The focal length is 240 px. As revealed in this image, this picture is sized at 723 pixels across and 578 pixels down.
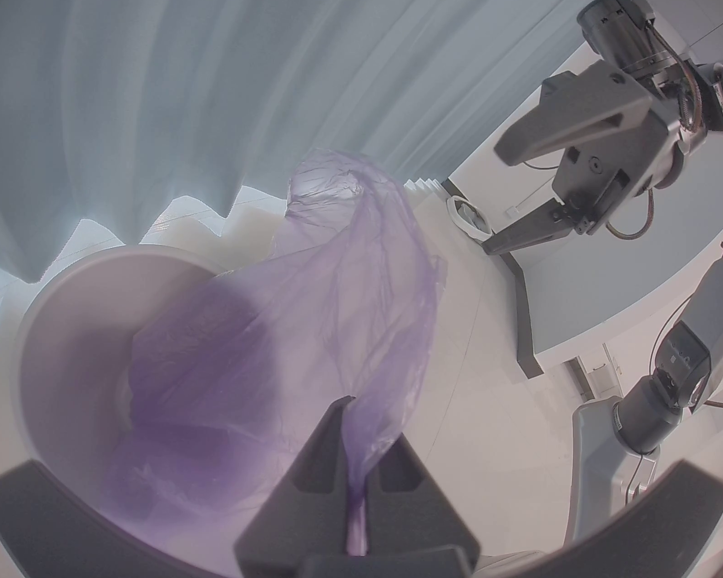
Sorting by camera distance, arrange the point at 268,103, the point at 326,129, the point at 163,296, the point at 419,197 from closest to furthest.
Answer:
the point at 163,296, the point at 268,103, the point at 326,129, the point at 419,197

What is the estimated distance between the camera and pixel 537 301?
4.462ft

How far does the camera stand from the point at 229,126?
0.35 m

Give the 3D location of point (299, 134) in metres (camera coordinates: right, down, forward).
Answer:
(-0.140, -0.354, 0.467)

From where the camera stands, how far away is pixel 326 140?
1.662 feet

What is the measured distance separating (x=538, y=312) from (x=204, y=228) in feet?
5.54

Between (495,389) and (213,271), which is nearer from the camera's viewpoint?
(213,271)

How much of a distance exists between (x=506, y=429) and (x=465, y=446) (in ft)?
1.00

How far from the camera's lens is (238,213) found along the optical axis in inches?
22.93

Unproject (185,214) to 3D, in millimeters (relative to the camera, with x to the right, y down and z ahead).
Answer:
(-423, -176, 468)

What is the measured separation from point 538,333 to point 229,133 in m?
1.53

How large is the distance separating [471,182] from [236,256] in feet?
6.46

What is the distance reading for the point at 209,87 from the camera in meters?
0.25

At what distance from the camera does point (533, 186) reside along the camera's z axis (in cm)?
158.4

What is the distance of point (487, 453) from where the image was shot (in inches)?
24.87

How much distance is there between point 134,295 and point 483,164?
2208mm

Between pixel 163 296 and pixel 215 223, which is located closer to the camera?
pixel 163 296

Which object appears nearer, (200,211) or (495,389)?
(200,211)

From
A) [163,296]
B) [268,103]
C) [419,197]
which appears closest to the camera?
[163,296]

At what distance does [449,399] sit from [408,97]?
0.87 meters

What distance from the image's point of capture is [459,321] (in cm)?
91.8

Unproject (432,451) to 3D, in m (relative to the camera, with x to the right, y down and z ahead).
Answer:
(0.183, 0.417, 0.527)

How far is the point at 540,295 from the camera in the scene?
1.38 metres
